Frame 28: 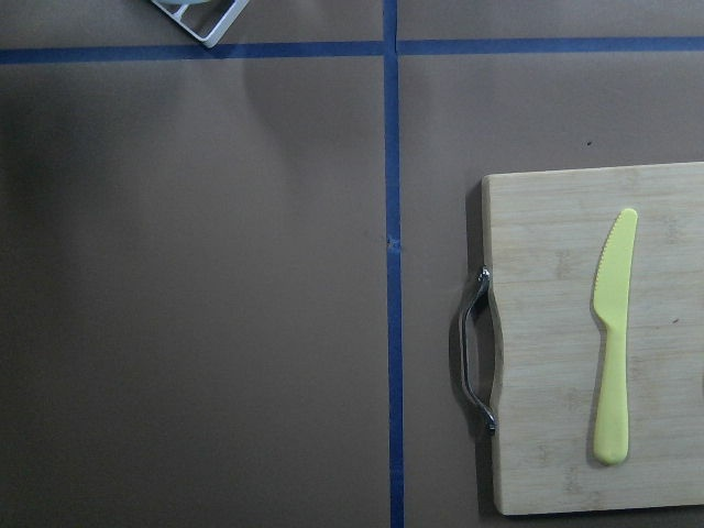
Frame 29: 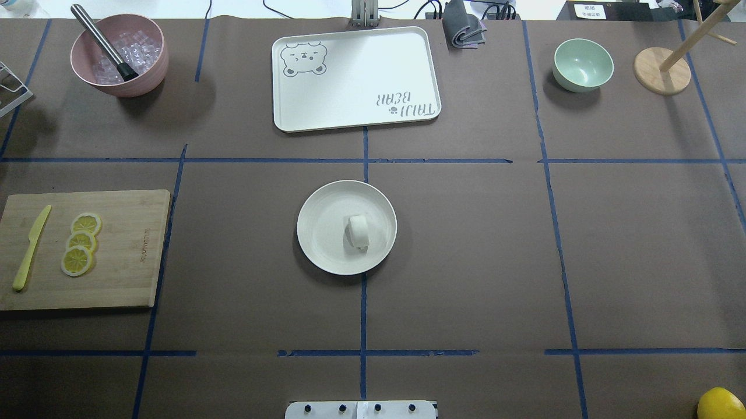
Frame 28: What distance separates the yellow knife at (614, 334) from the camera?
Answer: roughly 0.339 m
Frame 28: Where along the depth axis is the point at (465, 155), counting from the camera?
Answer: roughly 0.348 m
